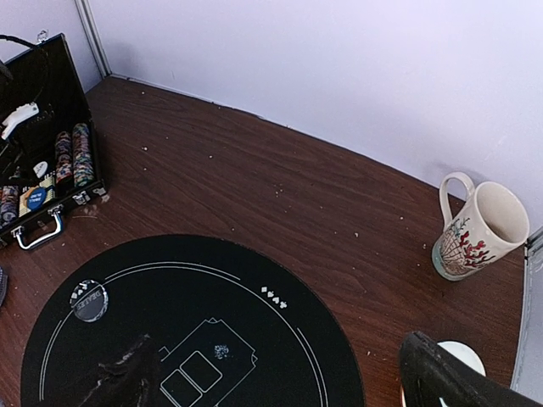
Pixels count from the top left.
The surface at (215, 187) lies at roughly 18.1 inches from the camera.
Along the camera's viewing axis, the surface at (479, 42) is 10.7 inches out.
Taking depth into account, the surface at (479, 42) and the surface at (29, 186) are 31.2 inches apart.
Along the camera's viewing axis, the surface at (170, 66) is 23.2 inches out.
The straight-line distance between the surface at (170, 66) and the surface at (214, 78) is 5.2 inches.
